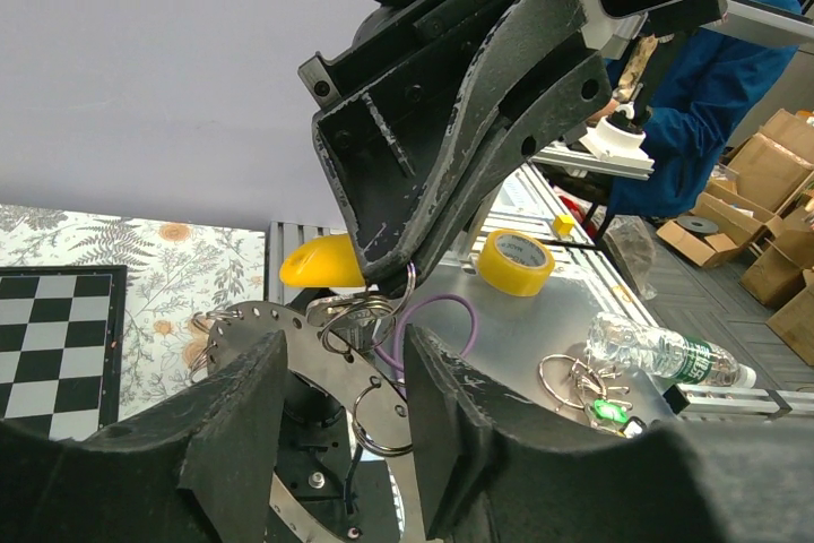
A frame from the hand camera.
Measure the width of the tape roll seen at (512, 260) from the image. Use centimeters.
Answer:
10.2cm
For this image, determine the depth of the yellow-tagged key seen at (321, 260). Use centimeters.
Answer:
15.4cm
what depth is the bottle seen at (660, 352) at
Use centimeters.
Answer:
62.8cm
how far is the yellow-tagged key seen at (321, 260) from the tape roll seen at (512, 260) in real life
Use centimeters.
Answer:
62.5cm
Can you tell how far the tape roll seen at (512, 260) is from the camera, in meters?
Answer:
0.726m
